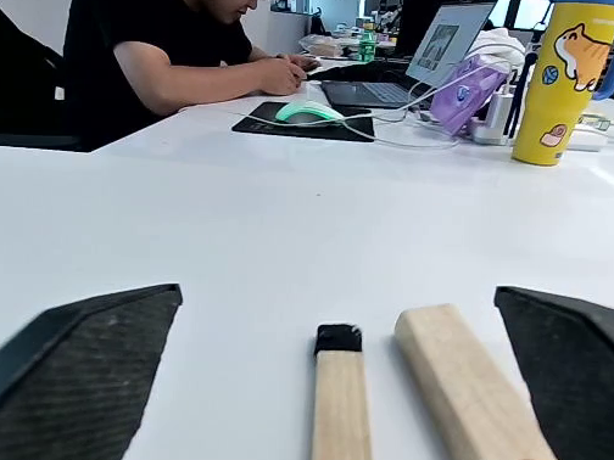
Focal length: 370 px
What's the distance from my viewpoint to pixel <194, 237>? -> 31.0 centimetres
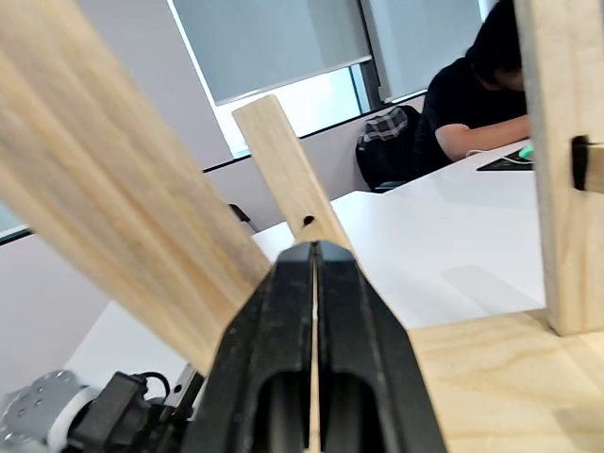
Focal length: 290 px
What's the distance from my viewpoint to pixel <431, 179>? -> 74.0 centimetres
